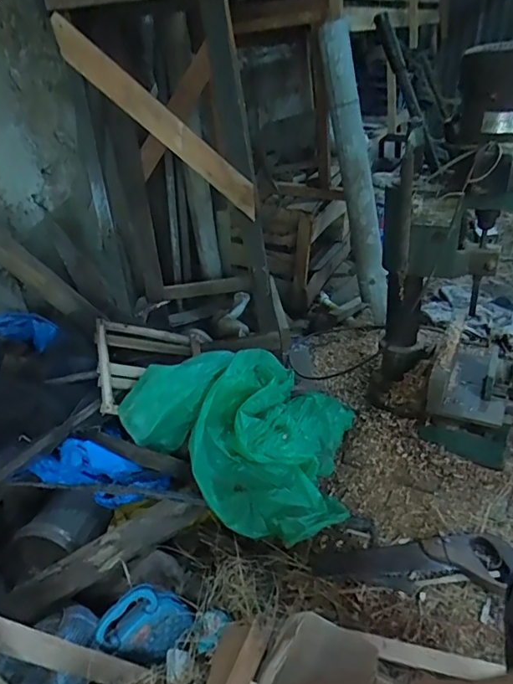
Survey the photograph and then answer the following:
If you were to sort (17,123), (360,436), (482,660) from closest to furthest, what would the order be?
(482,660), (360,436), (17,123)

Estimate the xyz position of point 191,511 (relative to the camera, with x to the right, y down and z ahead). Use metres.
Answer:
(-0.116, 0.302, 0.856)

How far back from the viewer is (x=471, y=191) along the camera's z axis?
0.726 metres

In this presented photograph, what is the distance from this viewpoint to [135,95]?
89.2 centimetres

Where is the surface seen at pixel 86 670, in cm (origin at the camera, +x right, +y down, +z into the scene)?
(-23.8, 46.0, 67.7)

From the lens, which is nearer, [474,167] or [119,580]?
[474,167]

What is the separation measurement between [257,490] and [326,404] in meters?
0.227

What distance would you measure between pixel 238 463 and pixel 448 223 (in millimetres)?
560

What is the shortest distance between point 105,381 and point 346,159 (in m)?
0.867

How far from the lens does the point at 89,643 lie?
2.345 feet

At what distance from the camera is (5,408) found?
0.849 m

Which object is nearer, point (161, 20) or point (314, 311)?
point (161, 20)

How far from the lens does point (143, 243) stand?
1.423 metres

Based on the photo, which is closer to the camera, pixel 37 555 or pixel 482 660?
pixel 482 660

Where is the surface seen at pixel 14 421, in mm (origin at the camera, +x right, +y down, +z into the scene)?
(-427, 141, 851)

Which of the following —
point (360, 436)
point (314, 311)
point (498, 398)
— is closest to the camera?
point (498, 398)

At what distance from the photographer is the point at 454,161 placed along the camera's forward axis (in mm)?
769

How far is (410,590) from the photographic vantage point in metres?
0.804

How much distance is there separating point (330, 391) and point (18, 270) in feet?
2.594

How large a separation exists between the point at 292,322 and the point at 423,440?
29.26 inches

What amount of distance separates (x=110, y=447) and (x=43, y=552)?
0.219 meters

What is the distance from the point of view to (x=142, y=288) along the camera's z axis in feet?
4.841

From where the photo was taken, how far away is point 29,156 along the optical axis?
4.152ft
